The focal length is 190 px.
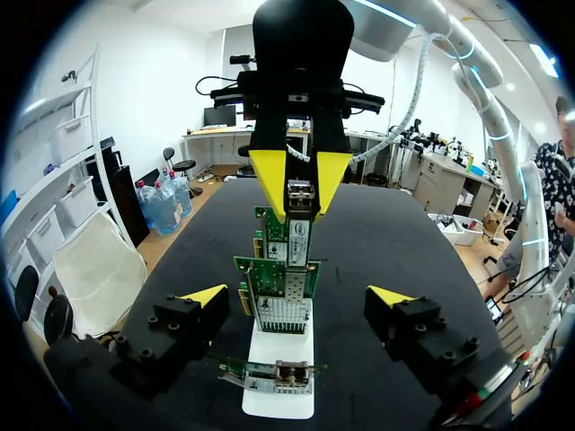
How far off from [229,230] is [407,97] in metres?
3.240

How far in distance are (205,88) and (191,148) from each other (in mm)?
1100

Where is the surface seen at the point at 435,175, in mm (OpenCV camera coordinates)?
(1396, -441, 1485)

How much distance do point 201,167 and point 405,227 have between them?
3185mm

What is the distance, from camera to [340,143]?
0.443 feet

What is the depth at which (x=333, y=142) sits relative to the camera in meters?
0.135

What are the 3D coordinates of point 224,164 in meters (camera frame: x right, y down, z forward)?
(-1.293, -0.983, 3.126)

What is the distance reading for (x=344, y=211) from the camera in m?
0.495

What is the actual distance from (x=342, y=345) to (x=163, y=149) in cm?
265.4

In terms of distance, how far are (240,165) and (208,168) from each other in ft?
1.907

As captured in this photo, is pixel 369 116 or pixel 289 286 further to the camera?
pixel 369 116

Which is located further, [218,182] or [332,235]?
[218,182]

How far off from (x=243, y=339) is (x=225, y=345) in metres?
0.026

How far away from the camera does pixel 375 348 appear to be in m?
0.197

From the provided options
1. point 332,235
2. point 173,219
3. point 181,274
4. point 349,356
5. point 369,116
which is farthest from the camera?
point 369,116

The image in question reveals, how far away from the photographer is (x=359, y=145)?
2.500 m

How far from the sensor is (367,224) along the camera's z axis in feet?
1.475

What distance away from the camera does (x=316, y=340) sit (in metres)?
0.214

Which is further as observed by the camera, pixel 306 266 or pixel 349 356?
pixel 349 356

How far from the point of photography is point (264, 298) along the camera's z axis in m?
0.158

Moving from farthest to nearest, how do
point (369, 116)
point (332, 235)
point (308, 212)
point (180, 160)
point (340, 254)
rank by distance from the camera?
point (369, 116) → point (180, 160) → point (332, 235) → point (340, 254) → point (308, 212)

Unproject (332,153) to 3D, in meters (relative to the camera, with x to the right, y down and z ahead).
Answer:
(0.027, -0.049, 0.133)

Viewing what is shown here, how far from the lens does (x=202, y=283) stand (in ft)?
0.915
